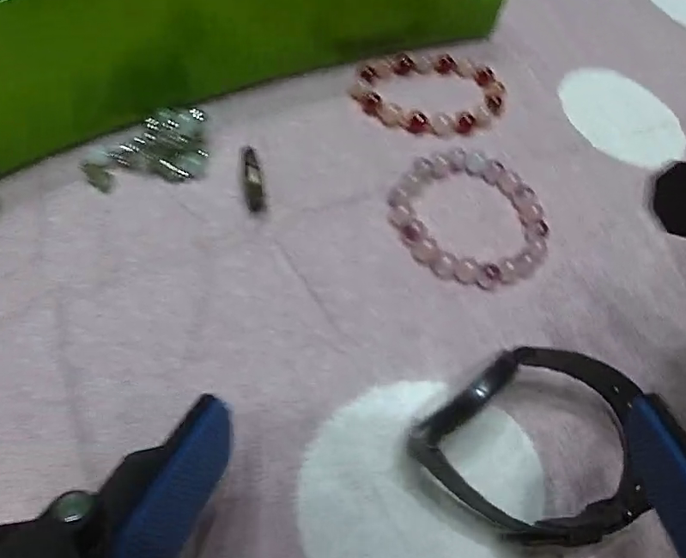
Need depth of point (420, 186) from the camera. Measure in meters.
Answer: The camera is 0.188 m from point (420, 186).
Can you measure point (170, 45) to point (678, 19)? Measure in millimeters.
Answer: roughly 341 mm
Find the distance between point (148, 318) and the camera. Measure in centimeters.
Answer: That's 15.7 cm.
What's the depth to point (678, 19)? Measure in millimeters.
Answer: Its depth is about 289 mm.
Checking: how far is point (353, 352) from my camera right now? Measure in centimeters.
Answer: I'd say 15.7 cm.
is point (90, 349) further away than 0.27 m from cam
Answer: Nope.
